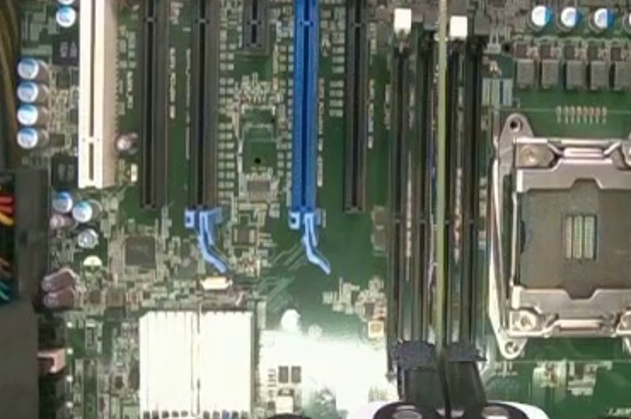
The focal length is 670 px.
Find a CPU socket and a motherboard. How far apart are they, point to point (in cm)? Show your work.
CPU socket: at (578, 237), depth ≈ 28.2 cm
Motherboard: at (340, 128), depth ≈ 27.7 cm
Offset across the image ≈ 11.0 cm
Depth offset = 28.2 - 27.7 = 0.5 cm
Straight-line distance = √(offset across the image² + depth offset²) = √(11.0² + 0.5²) = 11.0 cm
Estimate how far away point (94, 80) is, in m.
0.260
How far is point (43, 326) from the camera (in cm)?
26.7
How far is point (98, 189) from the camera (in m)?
0.271
